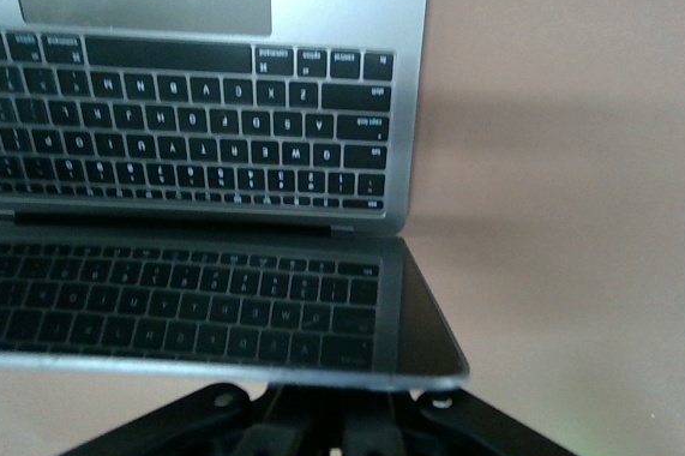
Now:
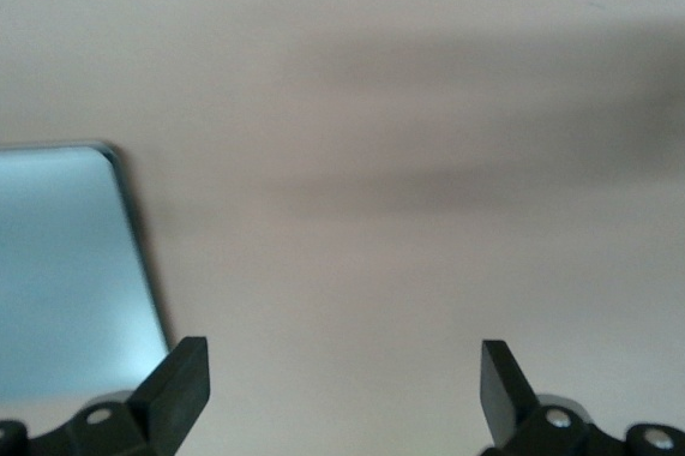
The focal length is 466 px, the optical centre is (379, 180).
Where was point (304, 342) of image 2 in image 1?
[567, 210]
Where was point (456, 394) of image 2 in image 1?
out of view
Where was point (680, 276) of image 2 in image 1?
out of view
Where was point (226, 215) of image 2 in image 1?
[537, 6]
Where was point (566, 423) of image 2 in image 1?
on the gripper
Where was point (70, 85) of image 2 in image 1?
out of view
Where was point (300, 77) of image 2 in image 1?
out of view
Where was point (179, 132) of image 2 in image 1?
out of view
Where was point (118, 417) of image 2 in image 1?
on the gripper
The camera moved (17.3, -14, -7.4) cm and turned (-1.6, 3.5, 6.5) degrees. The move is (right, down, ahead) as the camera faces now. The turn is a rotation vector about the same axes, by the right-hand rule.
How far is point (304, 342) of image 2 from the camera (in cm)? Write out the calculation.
Same point in image 1: (567, 210)
Lens distortion: small
With the camera's turn undone = (567, 210) rotated by (1.6, -3.5, -6.5) degrees = (536, 177)
Shift in x = 536 − 304 = 232 px
Pixels from centre = 536 − 379 = 157 px
Depth = (focal length × move right − pixels from centre × move ahead) ÷ shift = (466 × 17.3 − 157 × (-7.4)) ÷ 232 = (8061.8 − (-1161.8)) ÷ 232 = 9223.6 ÷ 232 = 39.8 cm
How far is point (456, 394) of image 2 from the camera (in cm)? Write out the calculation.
Same point in image 1: out of view, so can't triangulate
Estimated depth ≈ 44.5 cm
